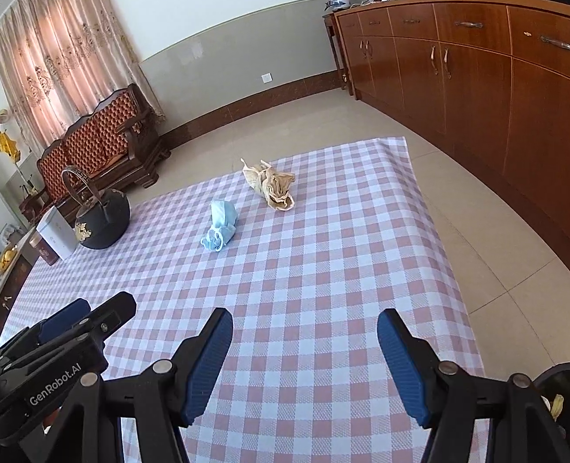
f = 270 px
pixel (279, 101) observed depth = 2.39 m
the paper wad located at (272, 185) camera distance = 0.34 m
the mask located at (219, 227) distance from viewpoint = 0.34 m
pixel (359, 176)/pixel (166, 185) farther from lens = Pixel (166, 185)
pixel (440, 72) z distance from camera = 0.84 m
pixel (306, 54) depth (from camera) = 2.11 m
